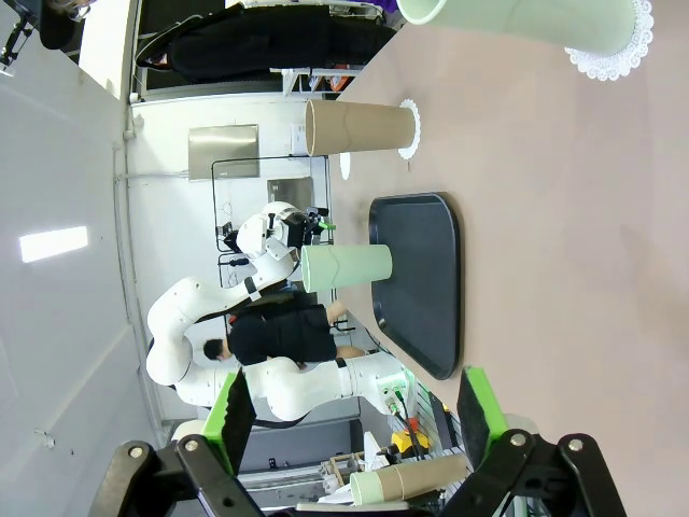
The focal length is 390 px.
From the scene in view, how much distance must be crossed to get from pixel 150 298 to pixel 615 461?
445.8cm

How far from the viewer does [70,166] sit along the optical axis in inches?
98.13

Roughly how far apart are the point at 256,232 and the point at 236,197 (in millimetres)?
3400

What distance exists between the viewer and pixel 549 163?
0.305 m

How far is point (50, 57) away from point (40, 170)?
85.2 centimetres

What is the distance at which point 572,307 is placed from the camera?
29.7cm

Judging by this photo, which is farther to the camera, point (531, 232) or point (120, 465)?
point (531, 232)

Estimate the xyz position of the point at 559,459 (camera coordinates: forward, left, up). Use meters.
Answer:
(0.086, -0.056, -0.051)

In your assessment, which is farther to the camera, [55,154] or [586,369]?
[55,154]

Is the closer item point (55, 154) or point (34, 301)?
point (34, 301)

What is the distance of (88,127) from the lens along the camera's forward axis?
2.782m

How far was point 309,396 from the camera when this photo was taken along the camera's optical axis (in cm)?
96.1

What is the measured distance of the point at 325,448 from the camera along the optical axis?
5.019 metres

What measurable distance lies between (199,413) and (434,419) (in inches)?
167.26

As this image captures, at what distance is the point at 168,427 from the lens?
14.013ft

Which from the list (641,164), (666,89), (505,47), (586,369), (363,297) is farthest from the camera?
(363,297)

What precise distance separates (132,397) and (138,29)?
4.177 meters

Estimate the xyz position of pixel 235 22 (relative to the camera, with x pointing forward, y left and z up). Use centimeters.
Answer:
(185.2, 65.3, 140.5)

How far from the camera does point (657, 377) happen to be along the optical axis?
20.7 cm

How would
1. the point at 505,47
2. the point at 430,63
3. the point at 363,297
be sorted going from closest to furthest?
the point at 505,47
the point at 430,63
the point at 363,297

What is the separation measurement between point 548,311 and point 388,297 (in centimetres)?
43.5

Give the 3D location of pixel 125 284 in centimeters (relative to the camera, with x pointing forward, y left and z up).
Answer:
(366.0, 236.8, -16.9)

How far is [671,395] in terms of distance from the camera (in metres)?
0.192
